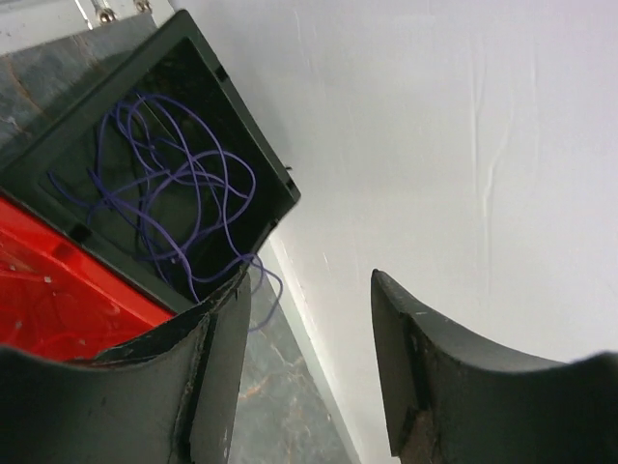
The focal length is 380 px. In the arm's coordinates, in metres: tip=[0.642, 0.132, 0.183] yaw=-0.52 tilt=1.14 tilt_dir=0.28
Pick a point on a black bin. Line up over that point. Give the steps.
Black bin: pixel (175, 65)
Spot straight below the gripper: (96, 243)
Offset right in the picture ≈ 0.022 m
Offset up in the picture ≈ 0.101 m
Picture right, in the arm's axes = (cos(yaw), sin(yaw)) = (cos(-0.52), sin(-0.52)) = (0.868, -0.497)
Picture up, in the arm's axes = (-sin(yaw), cos(yaw)) = (0.497, 0.868)
Move = offset right · picture right + offset up · picture up = 0.022 · (0.868, -0.497) + 0.101 · (0.497, 0.868) = (0.069, 0.077) m
Target = tip + move = (0.642, 0.132) + (0.069, 0.077) = (0.711, 0.209) m
Distance to move = √(0.069² + 0.077²) = 0.103 m
Lined up to begin with (within 0.02 m)? 0.103 ≥ 0.02, so no
